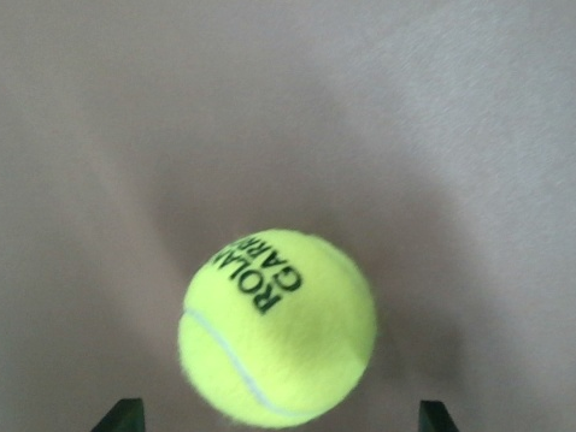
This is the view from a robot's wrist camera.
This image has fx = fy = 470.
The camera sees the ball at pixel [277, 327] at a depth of 5.3 inches.
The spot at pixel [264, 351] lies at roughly 5.2 inches from the camera.
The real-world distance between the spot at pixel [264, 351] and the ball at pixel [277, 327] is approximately 0.3 inches.
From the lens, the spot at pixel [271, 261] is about 5.7 inches away.
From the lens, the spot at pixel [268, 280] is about 5.5 inches away.
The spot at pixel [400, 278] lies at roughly 7.1 inches from the camera.
